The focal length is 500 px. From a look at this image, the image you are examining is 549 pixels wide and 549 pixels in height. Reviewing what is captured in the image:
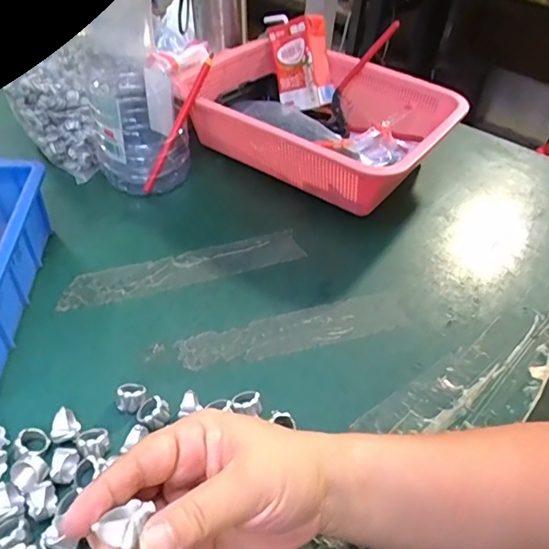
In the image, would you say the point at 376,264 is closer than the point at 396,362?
No

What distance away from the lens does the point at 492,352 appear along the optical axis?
0.427 meters

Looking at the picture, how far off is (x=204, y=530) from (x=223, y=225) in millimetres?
355

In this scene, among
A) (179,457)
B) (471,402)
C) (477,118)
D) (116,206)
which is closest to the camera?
(179,457)

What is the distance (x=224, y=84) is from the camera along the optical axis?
2.055 ft

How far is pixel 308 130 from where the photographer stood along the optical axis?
599 mm

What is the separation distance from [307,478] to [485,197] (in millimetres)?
437

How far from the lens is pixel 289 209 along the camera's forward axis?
1.778 feet

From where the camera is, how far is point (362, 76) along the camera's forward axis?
0.620 m

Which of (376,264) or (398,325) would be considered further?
(376,264)

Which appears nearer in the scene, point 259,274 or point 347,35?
point 259,274

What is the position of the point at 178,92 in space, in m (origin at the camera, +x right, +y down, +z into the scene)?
(-0.104, -0.196, 0.542)

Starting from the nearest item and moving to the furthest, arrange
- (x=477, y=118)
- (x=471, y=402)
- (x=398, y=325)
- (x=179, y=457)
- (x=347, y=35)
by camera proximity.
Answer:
(x=179, y=457) → (x=471, y=402) → (x=398, y=325) → (x=347, y=35) → (x=477, y=118)

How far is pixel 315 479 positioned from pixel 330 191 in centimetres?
34.2

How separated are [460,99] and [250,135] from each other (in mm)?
236

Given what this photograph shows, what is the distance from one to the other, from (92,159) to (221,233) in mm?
182

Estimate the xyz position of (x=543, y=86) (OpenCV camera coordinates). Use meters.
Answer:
(0.860, -0.603, 1.607)

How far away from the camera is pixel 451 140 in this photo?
0.644m

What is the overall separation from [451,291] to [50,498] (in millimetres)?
367

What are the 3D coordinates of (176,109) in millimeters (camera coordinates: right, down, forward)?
(-108, -181, 549)

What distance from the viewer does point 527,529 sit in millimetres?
269

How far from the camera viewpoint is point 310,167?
0.517 metres

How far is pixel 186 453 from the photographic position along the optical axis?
24.3 centimetres
